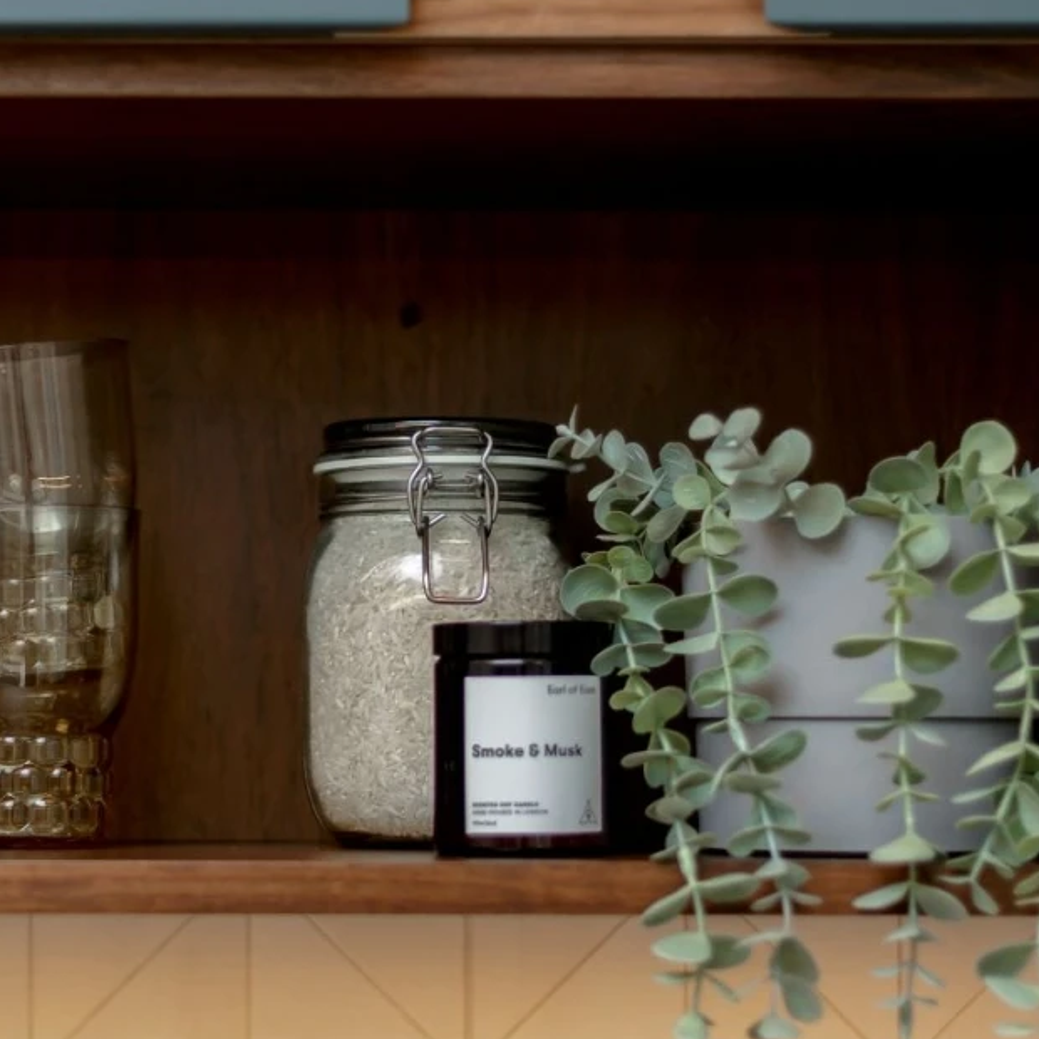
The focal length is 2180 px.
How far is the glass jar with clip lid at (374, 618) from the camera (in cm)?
100.7
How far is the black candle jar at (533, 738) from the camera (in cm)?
93.6
